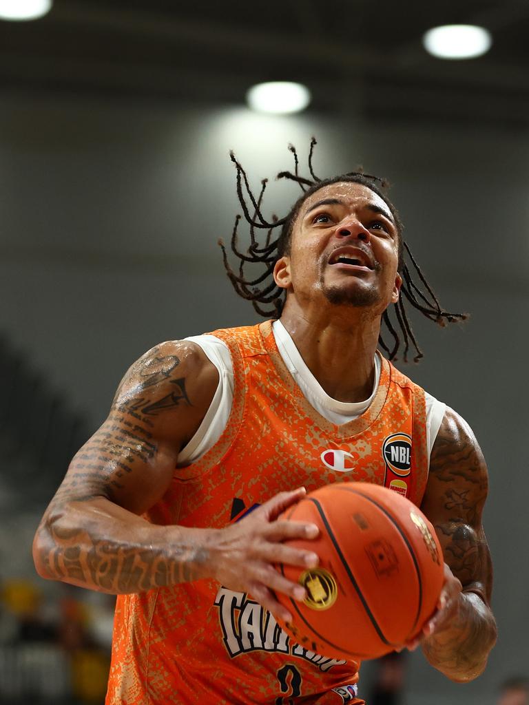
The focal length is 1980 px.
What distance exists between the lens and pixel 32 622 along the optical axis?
1520 centimetres

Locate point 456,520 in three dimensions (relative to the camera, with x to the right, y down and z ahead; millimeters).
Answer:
(620, 542, 6398)

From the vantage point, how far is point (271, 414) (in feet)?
19.6

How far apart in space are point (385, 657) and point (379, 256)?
9.24 metres

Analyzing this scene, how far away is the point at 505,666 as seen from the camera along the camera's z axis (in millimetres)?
18141

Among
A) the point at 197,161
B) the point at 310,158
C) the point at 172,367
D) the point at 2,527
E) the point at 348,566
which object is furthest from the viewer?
the point at 197,161

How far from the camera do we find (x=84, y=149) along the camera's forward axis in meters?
19.5

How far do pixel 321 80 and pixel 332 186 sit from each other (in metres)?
13.5

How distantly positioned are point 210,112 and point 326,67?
1.31 metres

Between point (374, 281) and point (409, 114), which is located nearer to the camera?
point (374, 281)

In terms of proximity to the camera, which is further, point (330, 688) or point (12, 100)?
point (12, 100)

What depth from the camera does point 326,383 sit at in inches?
253

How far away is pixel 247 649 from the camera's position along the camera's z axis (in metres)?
5.85

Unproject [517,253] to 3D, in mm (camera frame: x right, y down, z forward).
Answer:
(2553, -997, 19969)

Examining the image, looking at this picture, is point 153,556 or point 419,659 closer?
point 153,556

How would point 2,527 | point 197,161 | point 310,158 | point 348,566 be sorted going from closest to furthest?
point 348,566 → point 310,158 → point 2,527 → point 197,161

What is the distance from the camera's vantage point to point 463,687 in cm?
1811

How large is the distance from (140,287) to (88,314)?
579mm

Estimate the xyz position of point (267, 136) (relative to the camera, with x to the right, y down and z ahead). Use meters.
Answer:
(0.03, -2.14, 19.64)

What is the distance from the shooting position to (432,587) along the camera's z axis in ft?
15.6

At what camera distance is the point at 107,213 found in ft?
63.2

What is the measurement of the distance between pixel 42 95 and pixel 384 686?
7611 mm

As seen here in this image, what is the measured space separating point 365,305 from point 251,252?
62.8 inches
